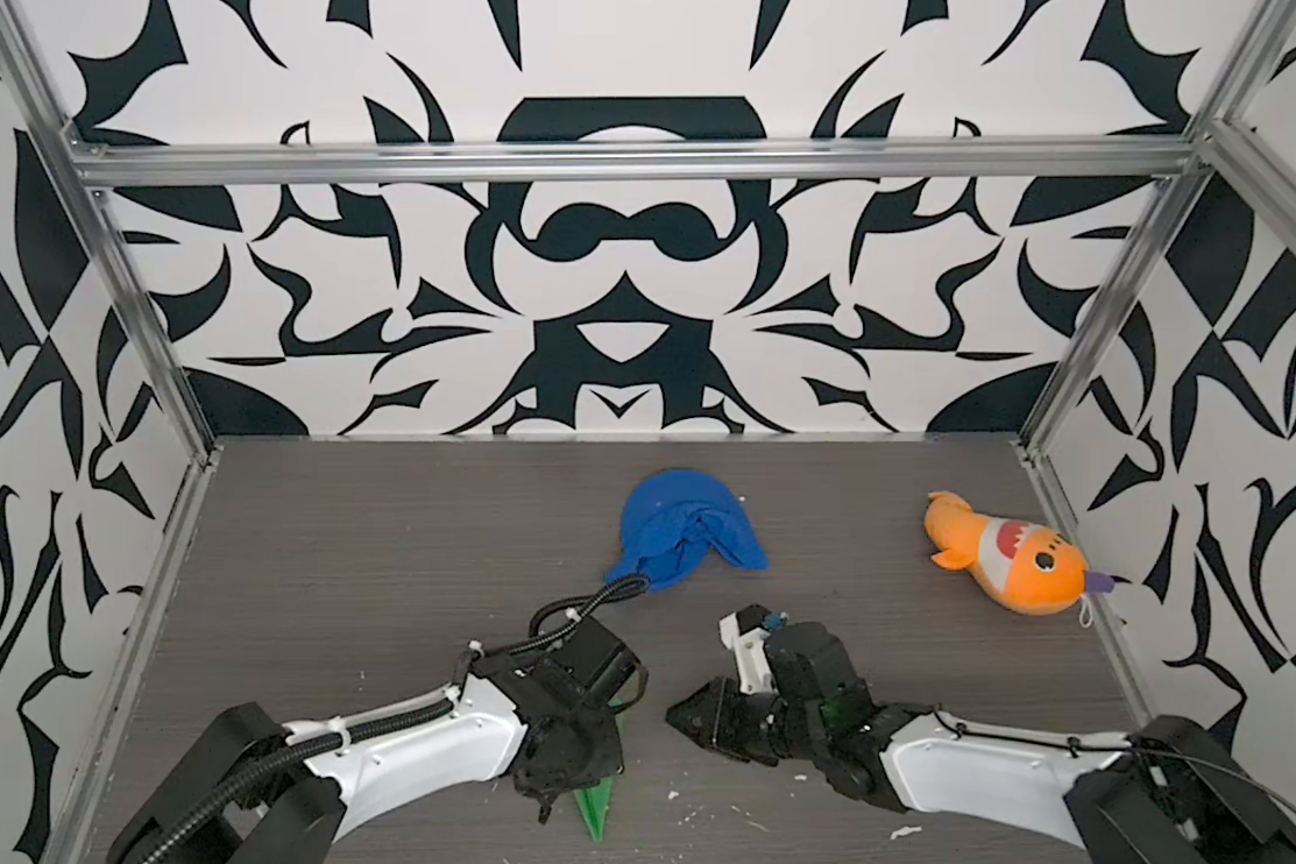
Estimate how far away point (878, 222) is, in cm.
103.8
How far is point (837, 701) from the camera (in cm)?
72.7
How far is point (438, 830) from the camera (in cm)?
88.2
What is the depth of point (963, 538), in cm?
108.9
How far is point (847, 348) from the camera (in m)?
1.184
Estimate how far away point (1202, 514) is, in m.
0.957
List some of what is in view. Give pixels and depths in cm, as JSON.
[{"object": "orange fish plush toy", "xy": [1031, 567], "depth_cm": 99.8}]
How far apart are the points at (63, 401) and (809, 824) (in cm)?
92.3
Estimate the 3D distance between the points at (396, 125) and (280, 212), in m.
0.183
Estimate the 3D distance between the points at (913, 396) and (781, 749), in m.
0.670
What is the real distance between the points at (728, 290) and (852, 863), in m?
0.683
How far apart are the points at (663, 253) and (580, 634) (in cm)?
55.9
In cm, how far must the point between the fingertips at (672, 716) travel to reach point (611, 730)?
11.7
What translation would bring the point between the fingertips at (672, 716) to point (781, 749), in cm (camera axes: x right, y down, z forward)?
8.4, 0.2, -12.6
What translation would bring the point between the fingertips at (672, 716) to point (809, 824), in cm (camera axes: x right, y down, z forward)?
13.7, 10.5, -1.9
